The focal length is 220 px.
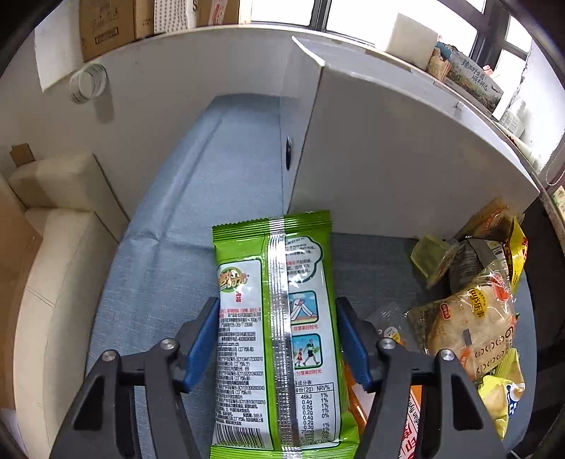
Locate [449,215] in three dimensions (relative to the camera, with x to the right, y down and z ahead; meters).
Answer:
(0.147, -0.025, 0.142)

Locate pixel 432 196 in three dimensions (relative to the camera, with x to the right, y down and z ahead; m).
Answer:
(0.111, -0.035, 0.125)

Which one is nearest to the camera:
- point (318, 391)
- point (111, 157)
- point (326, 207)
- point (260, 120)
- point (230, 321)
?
point (318, 391)

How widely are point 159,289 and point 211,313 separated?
0.057 m

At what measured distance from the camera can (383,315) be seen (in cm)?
14.0

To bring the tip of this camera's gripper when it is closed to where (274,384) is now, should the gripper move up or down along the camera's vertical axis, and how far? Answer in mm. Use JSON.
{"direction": "down", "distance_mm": 31}

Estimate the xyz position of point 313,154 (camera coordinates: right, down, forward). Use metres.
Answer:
(0.018, -0.047, 0.106)

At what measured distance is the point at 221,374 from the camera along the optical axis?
0.092 m

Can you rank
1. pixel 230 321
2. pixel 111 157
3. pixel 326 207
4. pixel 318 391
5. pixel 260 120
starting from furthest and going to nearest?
pixel 111 157 → pixel 260 120 → pixel 326 207 → pixel 230 321 → pixel 318 391

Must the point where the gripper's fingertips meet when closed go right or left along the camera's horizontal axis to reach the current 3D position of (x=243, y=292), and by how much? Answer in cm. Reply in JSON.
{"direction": "left", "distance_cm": 1.8}

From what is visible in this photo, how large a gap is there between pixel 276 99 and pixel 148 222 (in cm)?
28.7

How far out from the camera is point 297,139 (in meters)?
0.116

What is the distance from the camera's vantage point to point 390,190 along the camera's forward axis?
12.5 cm

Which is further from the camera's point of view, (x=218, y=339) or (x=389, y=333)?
(x=389, y=333)

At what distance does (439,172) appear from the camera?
0.348ft

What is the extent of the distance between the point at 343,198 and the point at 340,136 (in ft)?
0.156

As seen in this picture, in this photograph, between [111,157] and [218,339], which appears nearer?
[218,339]

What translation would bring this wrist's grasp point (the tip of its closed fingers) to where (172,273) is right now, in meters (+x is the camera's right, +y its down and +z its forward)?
(-0.073, -0.015, 0.007)

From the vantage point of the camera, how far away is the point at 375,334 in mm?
82

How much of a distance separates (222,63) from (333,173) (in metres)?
0.319

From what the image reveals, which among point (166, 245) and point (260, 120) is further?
point (260, 120)

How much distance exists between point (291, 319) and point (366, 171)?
92 mm

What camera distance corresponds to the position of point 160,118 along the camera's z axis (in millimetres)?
340

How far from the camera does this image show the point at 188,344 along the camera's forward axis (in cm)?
7.6

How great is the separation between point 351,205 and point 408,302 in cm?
9.1

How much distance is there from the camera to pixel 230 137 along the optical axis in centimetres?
22.6

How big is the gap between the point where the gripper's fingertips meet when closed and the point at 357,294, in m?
0.059
